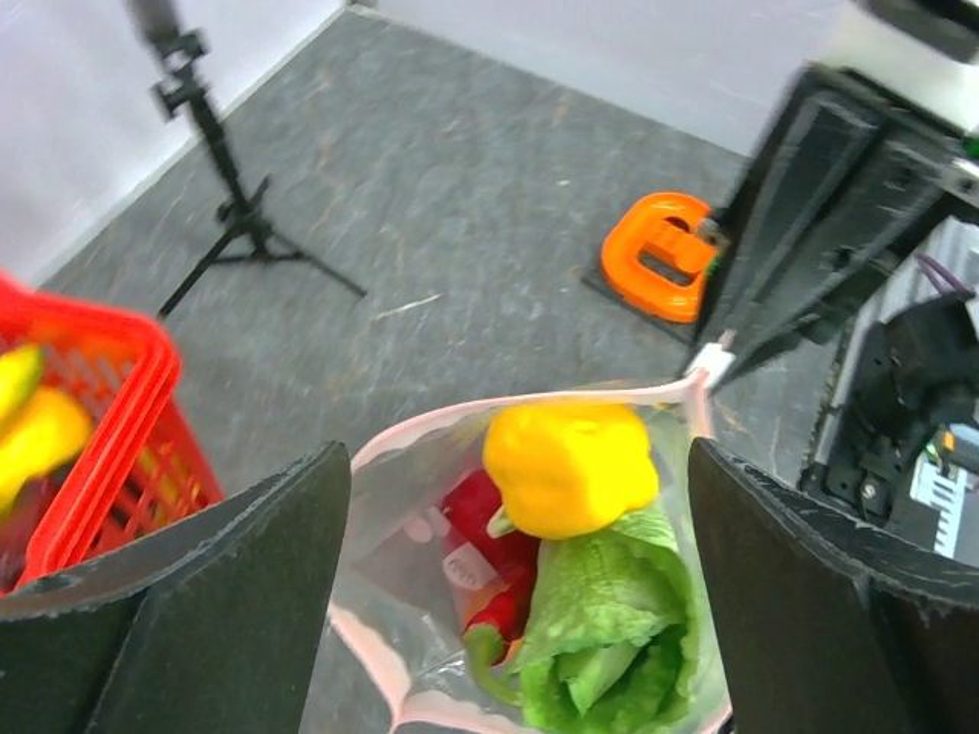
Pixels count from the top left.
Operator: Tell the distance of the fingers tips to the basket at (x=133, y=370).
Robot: approximately 0.253 meters
